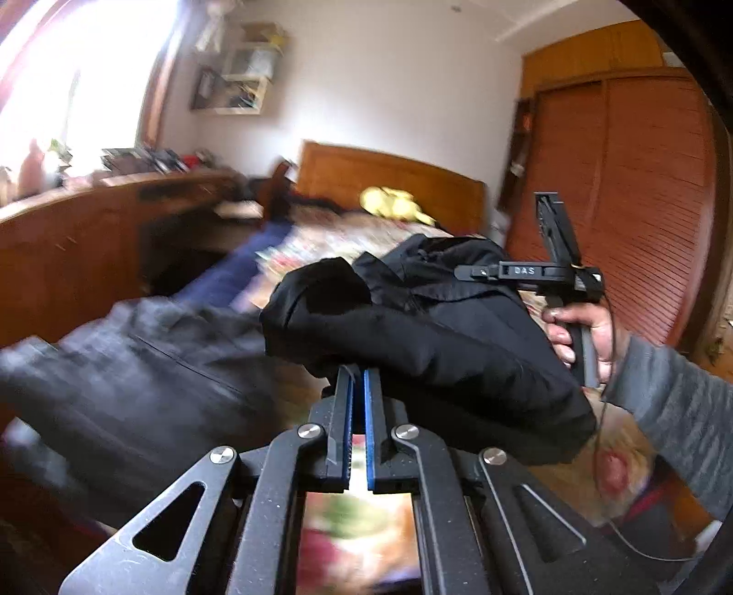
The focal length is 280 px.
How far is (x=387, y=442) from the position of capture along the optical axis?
0.258 feet

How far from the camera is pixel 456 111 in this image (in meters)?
1.637

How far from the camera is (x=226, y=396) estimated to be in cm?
25.0

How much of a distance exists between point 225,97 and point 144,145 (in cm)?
65.3

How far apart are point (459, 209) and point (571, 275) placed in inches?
75.32

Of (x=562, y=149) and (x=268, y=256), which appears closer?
(x=268, y=256)

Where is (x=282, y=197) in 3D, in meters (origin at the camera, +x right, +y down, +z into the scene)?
(-0.422, -0.627, 1.464)

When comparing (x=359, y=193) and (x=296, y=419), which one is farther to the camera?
(x=359, y=193)

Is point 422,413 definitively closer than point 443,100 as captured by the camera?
Yes

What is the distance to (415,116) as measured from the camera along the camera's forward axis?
1.663 meters

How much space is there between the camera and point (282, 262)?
0.828 meters

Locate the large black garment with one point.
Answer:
(412, 321)

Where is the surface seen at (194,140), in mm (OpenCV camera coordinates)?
(-1160, -1200, 1512)

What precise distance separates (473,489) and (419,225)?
1.787 m

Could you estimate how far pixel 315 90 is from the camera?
1531mm

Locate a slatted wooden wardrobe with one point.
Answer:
[642,206]

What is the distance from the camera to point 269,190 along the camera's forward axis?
1144 mm

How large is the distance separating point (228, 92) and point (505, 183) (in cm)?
210.7

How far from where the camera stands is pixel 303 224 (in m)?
1.368
